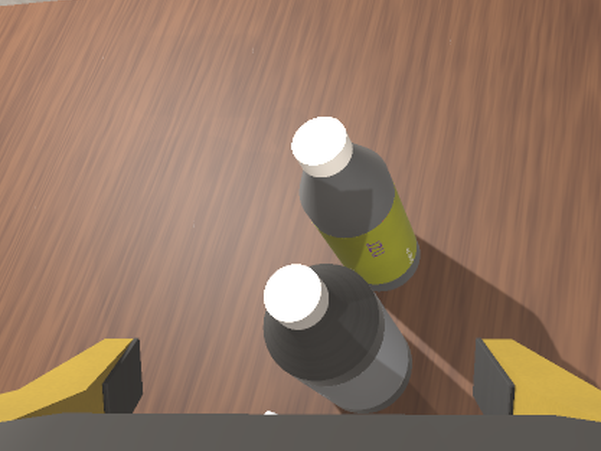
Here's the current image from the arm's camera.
depth from camera for the bottle at (336, 336)
Answer in m. Answer in a sentence.
In camera coordinates, the bottle at (336, 336) has a depth of 0.305m.
What's the depth to the spot at pixel (508, 245) in m? Answer in a sentence.
Relative to the camera, the spot at pixel (508, 245) sits at a depth of 0.418m.
Depth estimate for the spot at pixel (7, 388), please. Answer in m. Answer in a sentence.
Looking through the camera, the spot at pixel (7, 388) is about 0.508m away.
How far away from the viewer does the spot at pixel (548, 352) sit in m? Answer in a sentence.
From the lens, the spot at pixel (548, 352) is about 0.379m away.
